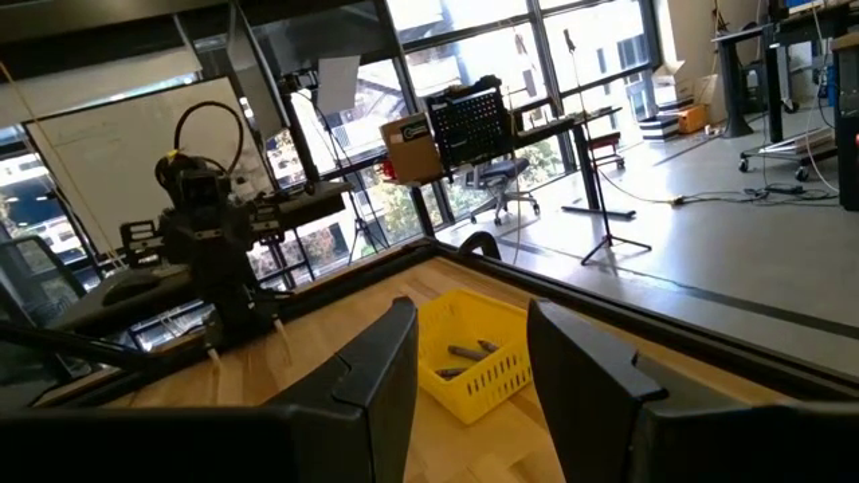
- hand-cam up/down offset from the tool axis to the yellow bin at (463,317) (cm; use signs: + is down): 20.4
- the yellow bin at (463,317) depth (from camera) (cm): 50.7
